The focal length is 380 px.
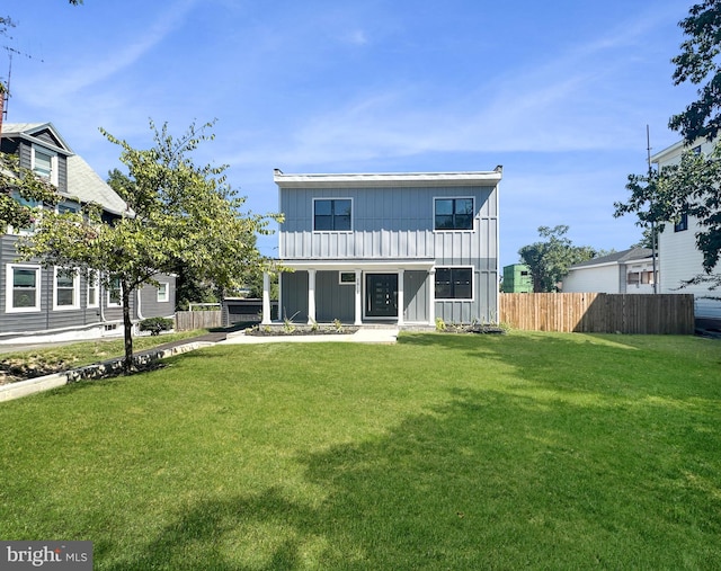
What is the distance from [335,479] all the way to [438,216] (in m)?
15.8

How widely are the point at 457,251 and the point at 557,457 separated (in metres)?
14.3

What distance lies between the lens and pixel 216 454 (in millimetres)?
4414

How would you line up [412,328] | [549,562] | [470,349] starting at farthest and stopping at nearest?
1. [412,328]
2. [470,349]
3. [549,562]

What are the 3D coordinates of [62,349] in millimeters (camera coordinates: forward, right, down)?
(12539, -9708, 2092)

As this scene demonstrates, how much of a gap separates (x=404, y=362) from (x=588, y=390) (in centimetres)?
395

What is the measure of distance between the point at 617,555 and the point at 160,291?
90.2 feet

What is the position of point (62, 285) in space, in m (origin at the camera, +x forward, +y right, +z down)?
(17.86, -13.83, 0.00)

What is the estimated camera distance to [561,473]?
3980mm

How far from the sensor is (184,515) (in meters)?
3.22

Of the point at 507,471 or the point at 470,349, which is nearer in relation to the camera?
the point at 507,471

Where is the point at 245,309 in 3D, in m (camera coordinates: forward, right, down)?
(22.97, -6.89, 1.41)

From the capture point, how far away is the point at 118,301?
859 inches

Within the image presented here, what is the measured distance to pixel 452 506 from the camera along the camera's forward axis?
3.35 m

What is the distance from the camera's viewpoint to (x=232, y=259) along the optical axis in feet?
31.8

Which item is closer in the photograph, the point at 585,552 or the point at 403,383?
the point at 585,552

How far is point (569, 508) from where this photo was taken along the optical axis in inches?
132

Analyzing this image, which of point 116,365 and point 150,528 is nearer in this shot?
point 150,528

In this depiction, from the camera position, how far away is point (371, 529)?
3.00m

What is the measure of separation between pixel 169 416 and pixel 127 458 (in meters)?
1.46

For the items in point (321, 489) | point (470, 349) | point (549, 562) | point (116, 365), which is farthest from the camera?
point (470, 349)

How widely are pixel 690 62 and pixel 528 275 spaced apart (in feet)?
109

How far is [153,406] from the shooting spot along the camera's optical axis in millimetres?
6207
